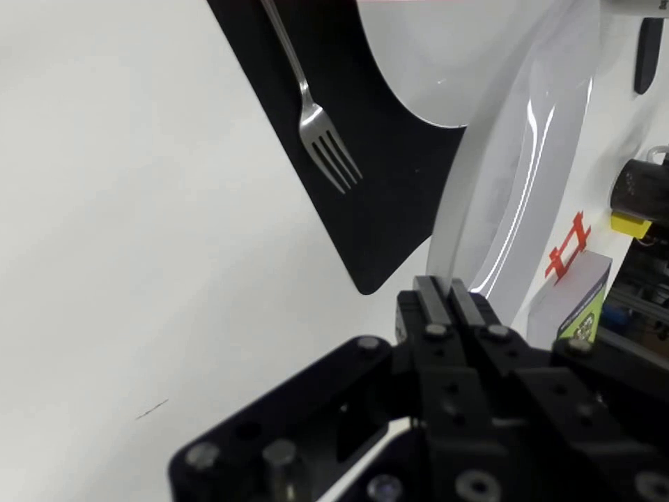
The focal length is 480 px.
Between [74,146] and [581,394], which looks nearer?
[581,394]

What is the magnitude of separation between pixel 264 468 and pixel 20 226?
185 millimetres

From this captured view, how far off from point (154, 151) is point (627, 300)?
7.204 ft

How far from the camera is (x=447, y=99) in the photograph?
0.345 meters

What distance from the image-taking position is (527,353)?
0.392 ft

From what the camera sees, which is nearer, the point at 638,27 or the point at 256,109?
the point at 256,109

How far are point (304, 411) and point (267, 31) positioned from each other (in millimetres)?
219

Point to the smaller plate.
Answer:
(513,175)

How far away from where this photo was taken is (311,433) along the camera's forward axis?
0.097m

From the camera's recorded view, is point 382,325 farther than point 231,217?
Yes

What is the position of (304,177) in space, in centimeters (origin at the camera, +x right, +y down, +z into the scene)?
(-1.9, -4.8, 30.9)

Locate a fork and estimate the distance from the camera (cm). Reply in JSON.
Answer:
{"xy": [318, 132], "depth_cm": 29.8}

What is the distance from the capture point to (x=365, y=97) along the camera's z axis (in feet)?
1.039

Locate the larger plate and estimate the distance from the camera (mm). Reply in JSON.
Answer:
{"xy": [443, 56], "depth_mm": 337}

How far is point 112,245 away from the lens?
24.3cm

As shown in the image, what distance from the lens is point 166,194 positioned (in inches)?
9.94

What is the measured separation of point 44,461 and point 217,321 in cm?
11.6

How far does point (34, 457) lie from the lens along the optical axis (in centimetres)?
25.9

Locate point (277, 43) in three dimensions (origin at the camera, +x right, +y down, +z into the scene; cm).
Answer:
(-3.1, -11.3, 26.0)

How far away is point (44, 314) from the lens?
23.5 centimetres
